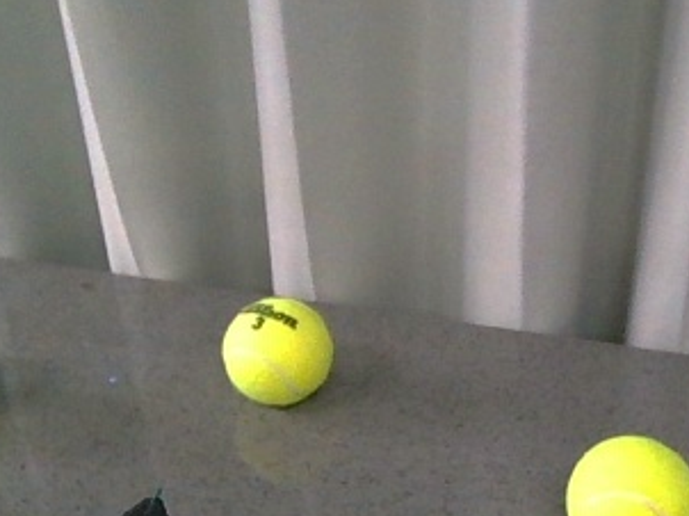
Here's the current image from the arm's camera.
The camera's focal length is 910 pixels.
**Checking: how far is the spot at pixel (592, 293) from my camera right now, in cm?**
66.7

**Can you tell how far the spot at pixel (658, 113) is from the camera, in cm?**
58.2

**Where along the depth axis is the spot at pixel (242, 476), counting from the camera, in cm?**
53.6

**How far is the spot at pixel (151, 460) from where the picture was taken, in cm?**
55.5

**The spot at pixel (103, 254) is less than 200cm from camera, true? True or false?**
True

